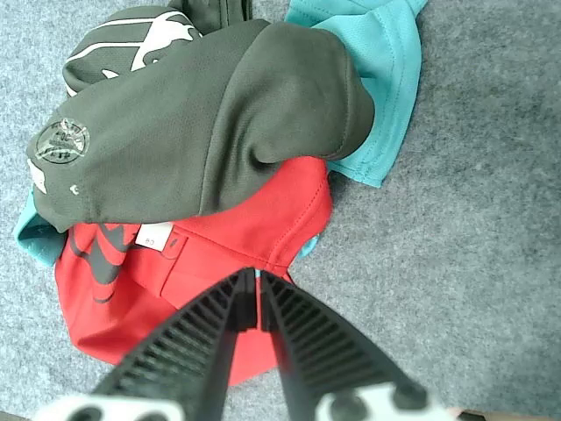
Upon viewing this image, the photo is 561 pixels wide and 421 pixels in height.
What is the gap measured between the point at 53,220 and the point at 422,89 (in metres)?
0.223

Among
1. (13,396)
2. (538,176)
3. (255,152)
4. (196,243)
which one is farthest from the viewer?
(13,396)

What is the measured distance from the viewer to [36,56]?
31.1cm

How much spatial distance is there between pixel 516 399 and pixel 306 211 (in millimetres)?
181

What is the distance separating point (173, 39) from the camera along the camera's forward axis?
0.796 feet

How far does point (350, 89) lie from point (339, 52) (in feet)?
0.080

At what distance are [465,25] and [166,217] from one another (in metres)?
0.206

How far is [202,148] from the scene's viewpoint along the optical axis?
0.186 metres

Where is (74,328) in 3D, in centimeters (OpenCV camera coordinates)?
(-12.7, 7.2, 24.7)

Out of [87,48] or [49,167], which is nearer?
[49,167]

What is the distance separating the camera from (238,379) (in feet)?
0.941

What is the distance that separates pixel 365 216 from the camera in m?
0.261

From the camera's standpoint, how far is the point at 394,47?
0.725ft

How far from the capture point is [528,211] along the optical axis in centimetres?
23.9

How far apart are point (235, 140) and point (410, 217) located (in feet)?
0.428

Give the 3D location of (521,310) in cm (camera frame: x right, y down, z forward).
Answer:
(14.9, 6.1, 24.5)

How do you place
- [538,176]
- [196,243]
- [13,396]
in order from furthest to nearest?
1. [13,396]
2. [538,176]
3. [196,243]

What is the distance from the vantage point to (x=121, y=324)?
0.876 ft

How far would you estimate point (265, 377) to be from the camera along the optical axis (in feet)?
0.947

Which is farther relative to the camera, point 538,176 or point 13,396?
point 13,396

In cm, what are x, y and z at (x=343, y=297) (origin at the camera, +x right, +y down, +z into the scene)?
(4.4, 5.9, 26.9)

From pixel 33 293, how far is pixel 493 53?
38.0 cm

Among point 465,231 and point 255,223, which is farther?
point 465,231
